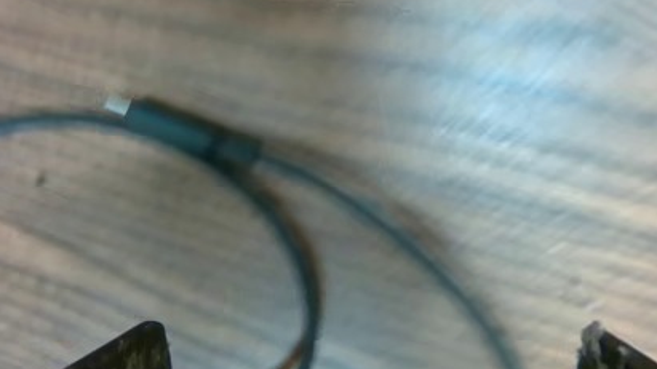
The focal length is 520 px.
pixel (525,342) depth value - 158 millimeters.
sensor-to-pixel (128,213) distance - 155 millimeters.
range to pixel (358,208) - 153 millimeters.
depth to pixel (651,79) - 143 millimeters.
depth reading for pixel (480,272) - 155 millimeters.
